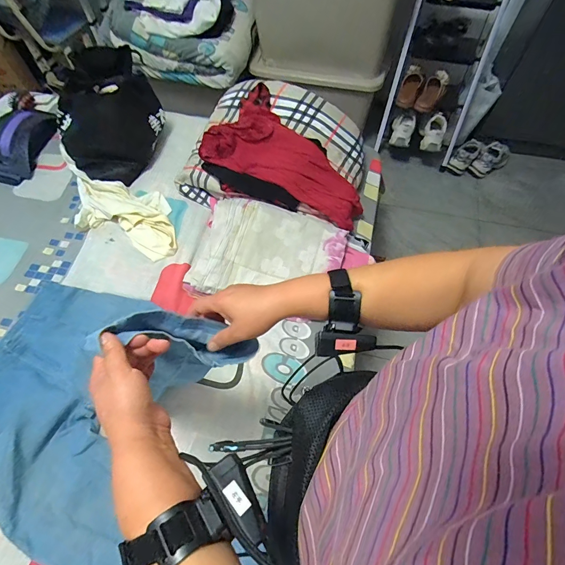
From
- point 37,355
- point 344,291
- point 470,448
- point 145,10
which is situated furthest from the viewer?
point 145,10

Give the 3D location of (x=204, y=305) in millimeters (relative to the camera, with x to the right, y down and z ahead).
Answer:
(-97, 29, 428)

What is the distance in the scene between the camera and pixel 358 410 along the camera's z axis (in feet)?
0.99

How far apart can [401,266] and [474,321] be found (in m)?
0.14

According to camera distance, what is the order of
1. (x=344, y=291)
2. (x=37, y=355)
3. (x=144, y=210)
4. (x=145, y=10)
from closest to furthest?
1. (x=344, y=291)
2. (x=37, y=355)
3. (x=144, y=210)
4. (x=145, y=10)

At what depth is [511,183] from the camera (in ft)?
6.33

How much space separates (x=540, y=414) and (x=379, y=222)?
1592mm

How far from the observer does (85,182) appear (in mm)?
1177

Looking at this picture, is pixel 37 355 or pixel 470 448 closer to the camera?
pixel 470 448

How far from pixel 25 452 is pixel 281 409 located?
1.967 ft

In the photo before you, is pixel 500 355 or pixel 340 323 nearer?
pixel 500 355

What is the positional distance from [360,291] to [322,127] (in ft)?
2.93

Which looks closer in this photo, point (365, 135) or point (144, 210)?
point (144, 210)

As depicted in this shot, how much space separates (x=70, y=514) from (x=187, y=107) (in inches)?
73.83

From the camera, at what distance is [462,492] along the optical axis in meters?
0.18

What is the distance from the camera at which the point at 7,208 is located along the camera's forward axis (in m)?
1.20

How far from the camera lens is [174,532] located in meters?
0.25

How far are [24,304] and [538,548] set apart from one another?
123.5 centimetres

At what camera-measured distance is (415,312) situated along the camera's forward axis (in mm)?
368

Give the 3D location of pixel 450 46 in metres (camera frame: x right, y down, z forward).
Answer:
(0.879, -1.234, 1.804)

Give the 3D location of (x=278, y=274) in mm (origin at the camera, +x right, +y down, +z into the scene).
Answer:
(-11, -21, 955)

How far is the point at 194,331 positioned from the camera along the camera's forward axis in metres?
0.45

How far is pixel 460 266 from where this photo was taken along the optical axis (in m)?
0.35
